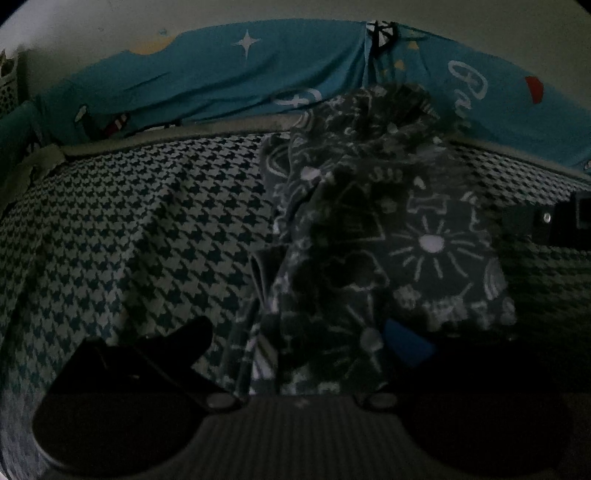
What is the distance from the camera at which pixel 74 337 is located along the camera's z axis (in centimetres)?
16.5

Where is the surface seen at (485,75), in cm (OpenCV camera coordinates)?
(32.0, -30.3, 31.7)

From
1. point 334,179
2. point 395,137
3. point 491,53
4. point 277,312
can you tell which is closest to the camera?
point 277,312

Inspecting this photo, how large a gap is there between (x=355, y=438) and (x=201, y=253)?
213 millimetres

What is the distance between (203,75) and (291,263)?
1.258 ft

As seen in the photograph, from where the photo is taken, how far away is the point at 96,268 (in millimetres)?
216

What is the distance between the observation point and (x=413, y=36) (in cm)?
31.1

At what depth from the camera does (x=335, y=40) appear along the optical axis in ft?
1.07

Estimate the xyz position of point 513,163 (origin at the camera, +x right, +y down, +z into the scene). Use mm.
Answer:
(362, -147, 341)

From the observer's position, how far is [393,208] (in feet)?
0.65

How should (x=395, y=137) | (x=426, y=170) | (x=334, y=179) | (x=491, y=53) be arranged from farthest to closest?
1. (x=491, y=53)
2. (x=395, y=137)
3. (x=426, y=170)
4. (x=334, y=179)

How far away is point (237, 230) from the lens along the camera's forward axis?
0.808ft

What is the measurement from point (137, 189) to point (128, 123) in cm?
21.6

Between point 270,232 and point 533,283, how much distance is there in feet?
0.87

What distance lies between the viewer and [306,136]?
0.24 meters

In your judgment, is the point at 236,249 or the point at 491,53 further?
the point at 491,53

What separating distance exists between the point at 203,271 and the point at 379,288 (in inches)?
5.56

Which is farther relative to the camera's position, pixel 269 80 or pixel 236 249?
pixel 269 80

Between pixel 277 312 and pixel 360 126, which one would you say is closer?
pixel 277 312

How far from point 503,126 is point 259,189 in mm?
448

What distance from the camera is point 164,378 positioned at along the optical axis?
7.2 centimetres

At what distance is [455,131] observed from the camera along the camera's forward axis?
1.243 ft

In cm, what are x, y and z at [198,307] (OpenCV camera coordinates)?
(-7.8, 4.4, 19.6)
